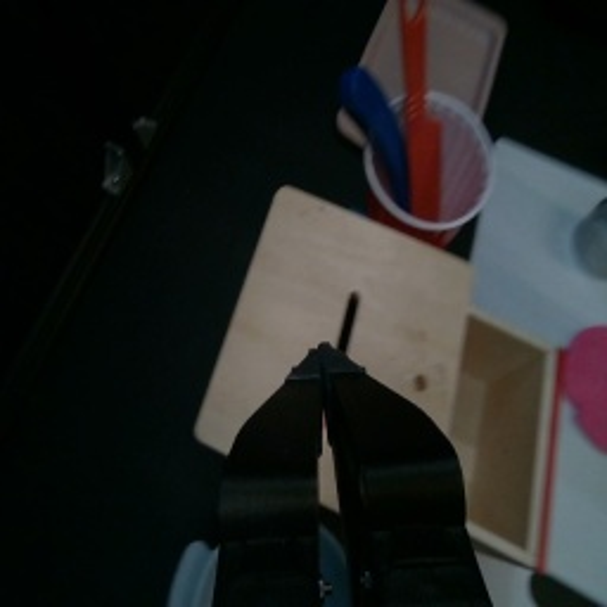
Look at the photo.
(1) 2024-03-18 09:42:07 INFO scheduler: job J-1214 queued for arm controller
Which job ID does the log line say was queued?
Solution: J-1214
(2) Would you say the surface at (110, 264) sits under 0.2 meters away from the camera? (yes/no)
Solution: No.
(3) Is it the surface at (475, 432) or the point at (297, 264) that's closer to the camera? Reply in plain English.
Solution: The point at (297, 264), I think.
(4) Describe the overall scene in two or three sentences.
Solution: A black two-fingered gripper reaches over a dark surface toward a pale wooden board with a dark slot-like mark on it. Beyond the board is a cup holding a blue item and an orange-red item, and to the right are an open wooden compartment, a pale flat surface and a bright pink object. The picture is dim and somewhat blurry.
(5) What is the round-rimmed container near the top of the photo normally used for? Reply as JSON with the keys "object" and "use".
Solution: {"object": "cup", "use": "holding drinks or small items"}
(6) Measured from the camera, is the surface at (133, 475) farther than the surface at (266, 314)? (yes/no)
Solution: Yes.
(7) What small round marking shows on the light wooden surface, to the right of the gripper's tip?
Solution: A brown knot-like spot
